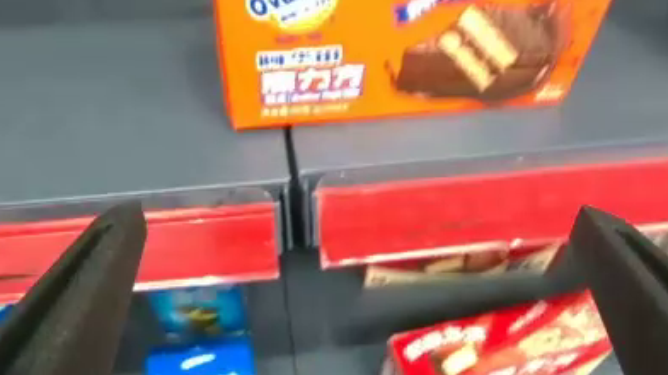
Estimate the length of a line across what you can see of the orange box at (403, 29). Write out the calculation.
Physical size ≈ 17.6 cm
Opposite edges: (218, 29), (597, 29)
Size in the image = 597 - 218 = 379 px
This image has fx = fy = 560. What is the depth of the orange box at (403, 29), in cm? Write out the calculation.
Depth = focal length * physical size / size in the image = 560 * 17.6 / 379 = 26.0 cm
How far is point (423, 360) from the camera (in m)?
0.536
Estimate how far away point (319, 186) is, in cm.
27.6
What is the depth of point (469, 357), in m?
0.537
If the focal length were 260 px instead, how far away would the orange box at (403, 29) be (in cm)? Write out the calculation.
Depth = focal length * physical size / size in the image = 260 * 17.6 / 379 = 12.1 cm
